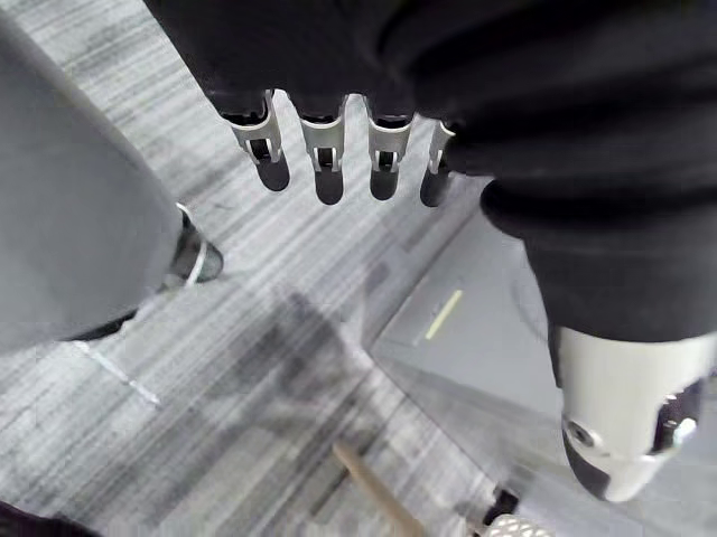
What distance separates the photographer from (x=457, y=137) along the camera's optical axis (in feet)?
0.20

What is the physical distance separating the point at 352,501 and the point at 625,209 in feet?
2.29

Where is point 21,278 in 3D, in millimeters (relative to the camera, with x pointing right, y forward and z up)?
(-97, 95, 0)

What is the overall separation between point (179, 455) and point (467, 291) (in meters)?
0.48

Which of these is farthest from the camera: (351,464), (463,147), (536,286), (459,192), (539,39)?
(459,192)

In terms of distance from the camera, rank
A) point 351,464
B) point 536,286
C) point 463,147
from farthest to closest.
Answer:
point 351,464
point 536,286
point 463,147

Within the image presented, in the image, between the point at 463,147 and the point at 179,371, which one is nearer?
the point at 463,147

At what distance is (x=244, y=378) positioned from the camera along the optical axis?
0.54 meters

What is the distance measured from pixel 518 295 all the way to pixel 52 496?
64.1 centimetres

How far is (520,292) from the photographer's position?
0.43m

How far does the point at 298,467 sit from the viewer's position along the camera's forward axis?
0.57 m

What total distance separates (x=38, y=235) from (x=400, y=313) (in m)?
0.55

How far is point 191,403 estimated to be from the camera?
501 mm

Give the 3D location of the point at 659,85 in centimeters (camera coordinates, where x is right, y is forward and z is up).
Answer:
(3.2, 3.7, 2.1)

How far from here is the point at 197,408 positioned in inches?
19.87

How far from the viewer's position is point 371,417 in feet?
2.08

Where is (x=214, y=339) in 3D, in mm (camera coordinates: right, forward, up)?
(-232, 521, -93)

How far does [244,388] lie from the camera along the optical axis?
53.5 cm

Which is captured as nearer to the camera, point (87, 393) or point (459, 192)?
point (87, 393)

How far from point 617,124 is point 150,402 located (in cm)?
58.3

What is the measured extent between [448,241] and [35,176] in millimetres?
671

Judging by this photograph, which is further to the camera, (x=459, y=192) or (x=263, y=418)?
(x=459, y=192)

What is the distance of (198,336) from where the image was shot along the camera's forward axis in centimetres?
51.1
